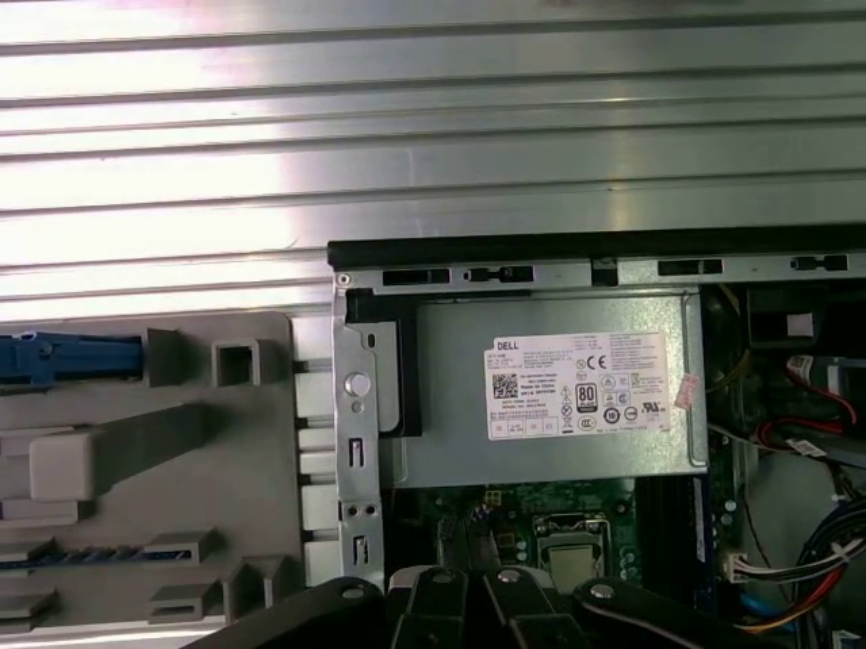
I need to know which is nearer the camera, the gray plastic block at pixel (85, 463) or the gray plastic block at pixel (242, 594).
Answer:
The gray plastic block at pixel (85, 463)
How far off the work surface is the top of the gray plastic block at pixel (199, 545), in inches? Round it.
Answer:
About 1 in
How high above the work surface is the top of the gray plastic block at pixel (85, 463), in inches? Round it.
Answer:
About 6 in
